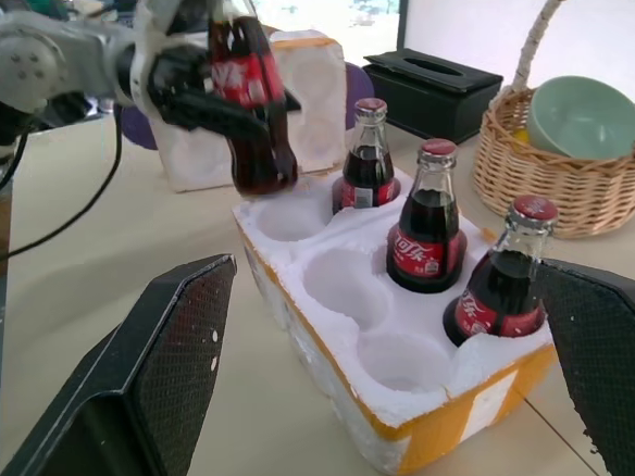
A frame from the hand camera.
Of point x=176, y=279 and point x=364, y=242, is the latter farther from the camera? (Y/N)
Y
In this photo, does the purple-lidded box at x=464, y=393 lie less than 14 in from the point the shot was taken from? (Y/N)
I can't find the purple-lidded box in this picture.
Point to a black tissue box, then give the depth in inches.
x=432, y=77, 26.2 in
How far from the camera would you say point x=173, y=391 is? Use a full sentence.
As far as I can tell, point x=173, y=391 is 2.6 in from the camera.
